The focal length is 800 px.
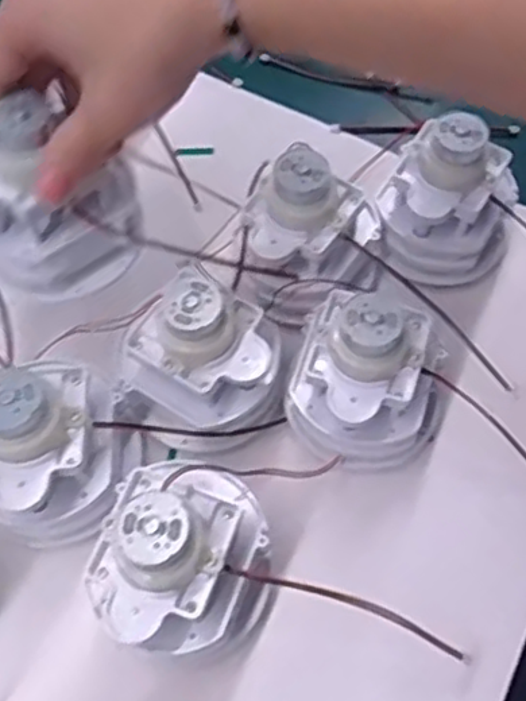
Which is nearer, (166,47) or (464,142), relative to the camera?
(166,47)

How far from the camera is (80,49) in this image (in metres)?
0.272

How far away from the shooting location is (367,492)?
35.9cm

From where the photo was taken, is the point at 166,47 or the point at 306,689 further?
the point at 306,689

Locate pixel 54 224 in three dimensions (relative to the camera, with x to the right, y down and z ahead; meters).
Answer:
(-0.085, -0.052, 0.331)

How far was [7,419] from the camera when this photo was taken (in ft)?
0.957

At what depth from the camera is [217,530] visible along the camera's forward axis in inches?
11.68

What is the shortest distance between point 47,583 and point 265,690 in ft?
0.328

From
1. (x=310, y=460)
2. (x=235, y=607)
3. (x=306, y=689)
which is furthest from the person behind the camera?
(x=310, y=460)

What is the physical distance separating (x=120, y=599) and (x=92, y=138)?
16.2 cm

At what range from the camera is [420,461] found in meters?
0.366

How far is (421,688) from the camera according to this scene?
0.330 m

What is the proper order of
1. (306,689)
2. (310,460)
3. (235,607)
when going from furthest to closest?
(310,460)
(306,689)
(235,607)

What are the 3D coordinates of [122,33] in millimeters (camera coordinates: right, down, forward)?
(-48, -107, 265)

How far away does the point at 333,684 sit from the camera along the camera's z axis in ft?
1.107

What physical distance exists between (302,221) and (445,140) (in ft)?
0.239

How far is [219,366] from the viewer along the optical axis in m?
0.326

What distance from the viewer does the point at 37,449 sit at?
304 mm

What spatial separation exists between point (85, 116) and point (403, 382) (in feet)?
0.519

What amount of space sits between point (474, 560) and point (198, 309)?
0.519ft

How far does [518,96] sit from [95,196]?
17.7 cm

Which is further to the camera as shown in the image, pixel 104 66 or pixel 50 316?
pixel 50 316

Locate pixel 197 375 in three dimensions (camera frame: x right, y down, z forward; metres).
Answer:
(-0.026, 0.009, 0.326)
